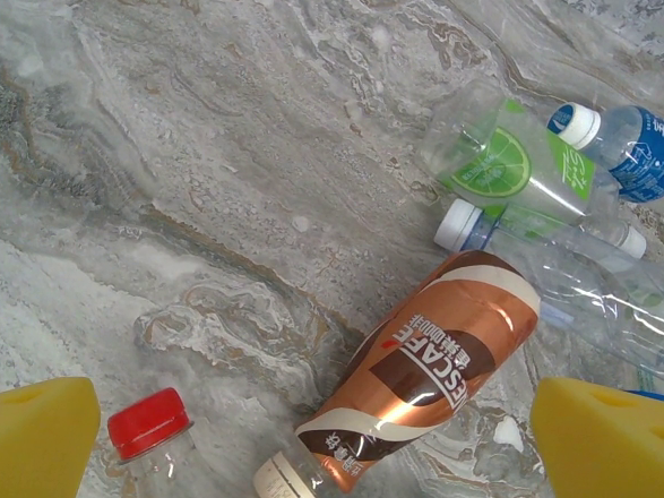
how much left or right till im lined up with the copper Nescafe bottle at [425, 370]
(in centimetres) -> 5.2 cm right.
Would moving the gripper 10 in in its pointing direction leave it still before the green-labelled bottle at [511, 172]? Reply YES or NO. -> NO.
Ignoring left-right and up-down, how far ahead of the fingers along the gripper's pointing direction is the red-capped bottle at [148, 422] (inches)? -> Roughly 2.1 in.
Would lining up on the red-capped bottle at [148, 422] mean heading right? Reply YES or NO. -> NO.
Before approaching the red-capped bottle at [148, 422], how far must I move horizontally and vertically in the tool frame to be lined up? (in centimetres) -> 6.4 cm left, 6.8 cm down.
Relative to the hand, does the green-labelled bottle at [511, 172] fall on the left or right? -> Right.
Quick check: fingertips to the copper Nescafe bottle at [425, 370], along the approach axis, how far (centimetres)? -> Roughly 8.7 cm.
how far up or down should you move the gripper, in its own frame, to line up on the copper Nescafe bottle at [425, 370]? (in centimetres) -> 7.1 cm down.
